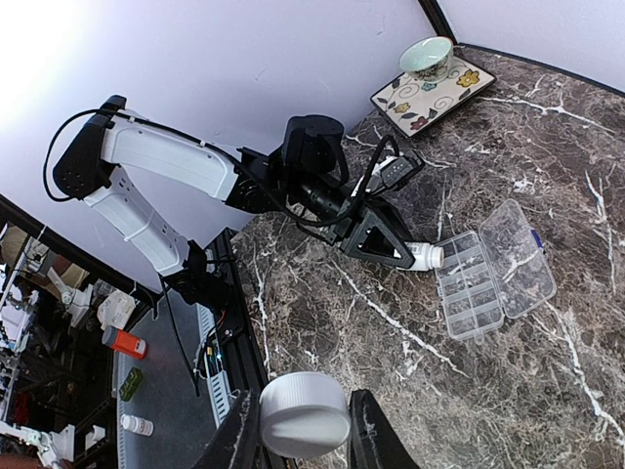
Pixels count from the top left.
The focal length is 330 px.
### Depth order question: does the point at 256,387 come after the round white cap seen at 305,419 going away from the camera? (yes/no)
Yes

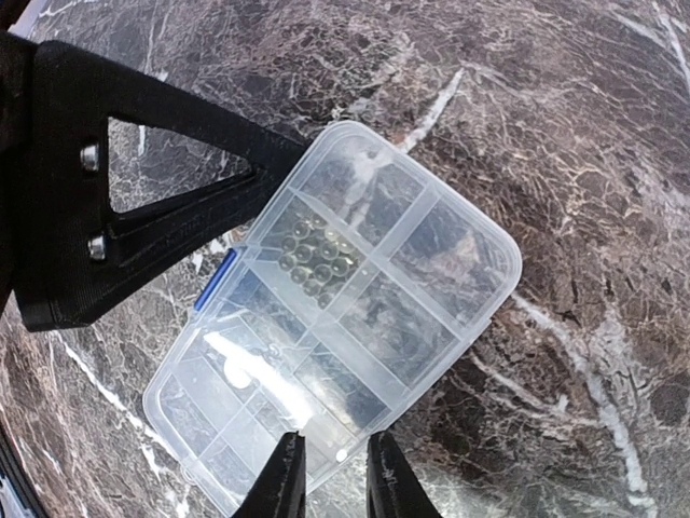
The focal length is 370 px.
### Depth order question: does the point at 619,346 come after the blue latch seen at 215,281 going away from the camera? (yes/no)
No

